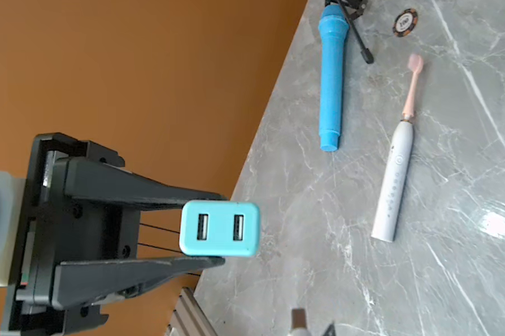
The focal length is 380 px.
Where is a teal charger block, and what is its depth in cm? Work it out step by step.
Position in the image: (218, 225)
Opposite edges: (180, 228), (260, 228)
Size in the image = 260 − 180 = 80 px
Physical size ≈ 4.0 cm
Distance = focal length × physical size / size in the image = 380 × 4.0 / 80 = 19.0 cm
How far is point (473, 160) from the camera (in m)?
0.40
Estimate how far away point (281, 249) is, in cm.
58.8
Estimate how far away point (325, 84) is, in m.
0.58
